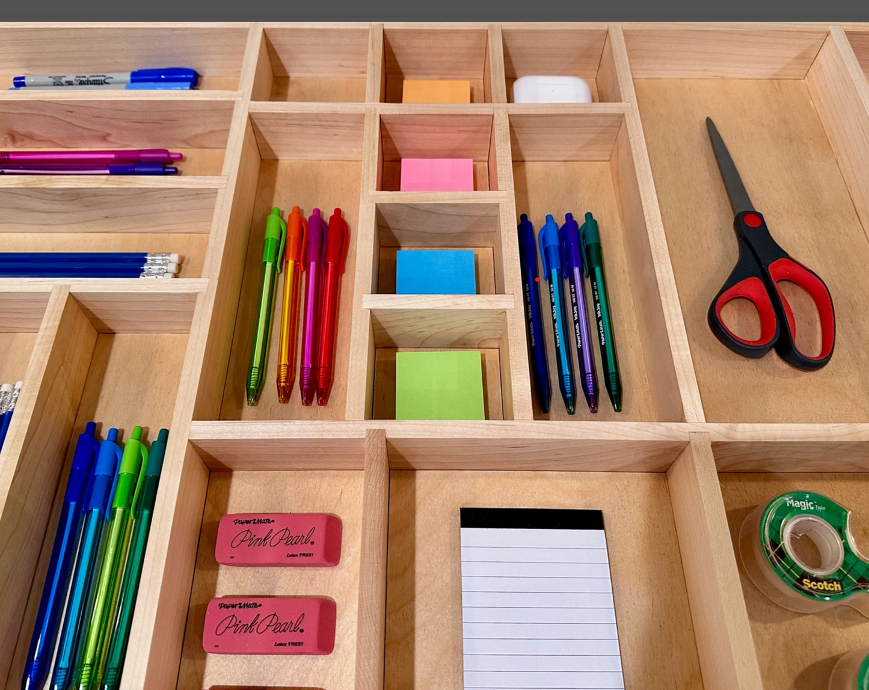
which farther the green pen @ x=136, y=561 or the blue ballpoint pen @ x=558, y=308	blue ballpoint pen
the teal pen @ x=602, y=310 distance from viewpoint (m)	0.569
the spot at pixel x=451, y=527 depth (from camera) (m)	0.509
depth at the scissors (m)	0.566
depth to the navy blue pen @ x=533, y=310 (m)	0.568
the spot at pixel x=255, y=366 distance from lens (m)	0.548
